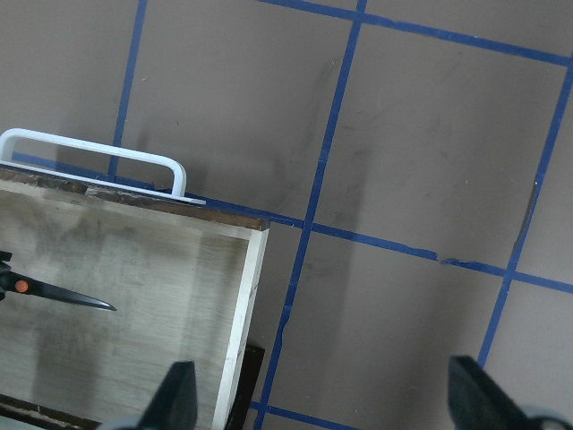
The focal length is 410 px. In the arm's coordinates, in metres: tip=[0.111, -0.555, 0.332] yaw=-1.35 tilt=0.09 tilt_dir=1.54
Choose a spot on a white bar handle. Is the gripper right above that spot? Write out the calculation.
White bar handle: pixel (11, 136)
Where the gripper would land: (324, 243)
Gap right in the picture ≈ -0.271 m
Gap up in the picture ≈ 0.117 m
Picture right, in the arm's axes = (cos(yaw), sin(yaw)) = (cos(-1.35), sin(-1.35)) = (0.219, -0.976)
Picture up, in the arm's axes = (-sin(yaw), cos(yaw)) = (0.976, 0.219)
Move = gap right × picture right + gap up × picture up = -0.271 × (0.219, -0.976) + 0.117 × (0.976, 0.219) = (0.055, 0.290) m
Target = tip + move = (0.111, -0.555) + (0.055, 0.290) = (0.166, -0.265) m
Distance to move = √(0.055² + 0.290²) = 0.295 m
Lined up (within 0.02 m)? 0.295 ≥ 0.02, so no
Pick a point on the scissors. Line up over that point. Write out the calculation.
Scissors: pixel (14, 282)
Where the gripper would land: (324, 243)
Gap right in the picture ≈ -0.244 m
Gap up in the picture ≈ -0.003 m
Picture right, in the arm's axes = (cos(yaw), sin(yaw)) = (cos(-1.35), sin(-1.35)) = (0.219, -0.976)
Picture up, in the arm's axes = (-sin(yaw), cos(yaw)) = (0.976, 0.219)
Move = gap right × picture right + gap up × picture up = -0.244 × (0.219, -0.976) + (-0.003) × (0.976, 0.219) = (-0.056, 0.237) m
Target = tip + move = (0.111, -0.555) + (-0.056, 0.237) = (0.055, -0.318) m
Distance to move = √((-0.056)² + 0.237²) = 0.244 m
Lined up already (within 0.02 m)? 0.244 ≥ 0.02, so no
